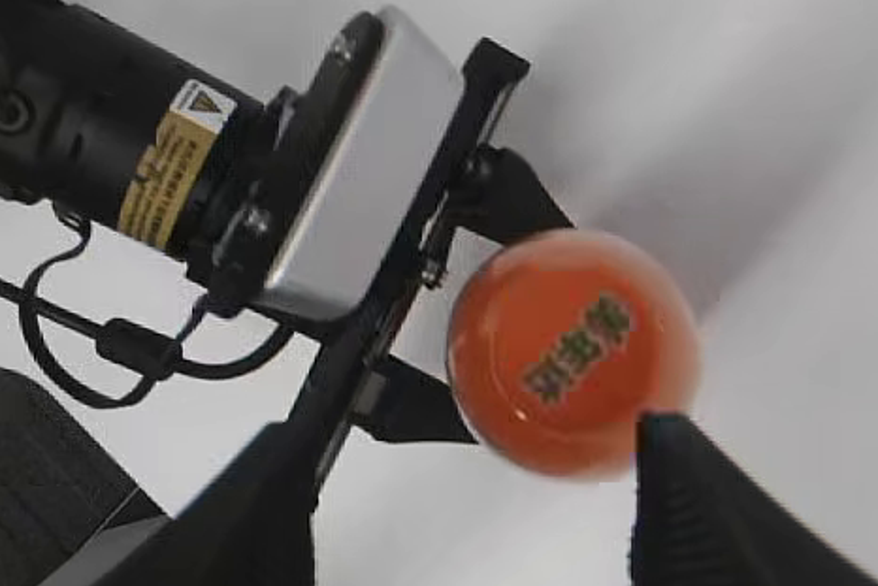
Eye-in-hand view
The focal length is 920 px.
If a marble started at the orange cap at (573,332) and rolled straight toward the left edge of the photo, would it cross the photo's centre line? Yes
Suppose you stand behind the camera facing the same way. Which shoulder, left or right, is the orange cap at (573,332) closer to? Right
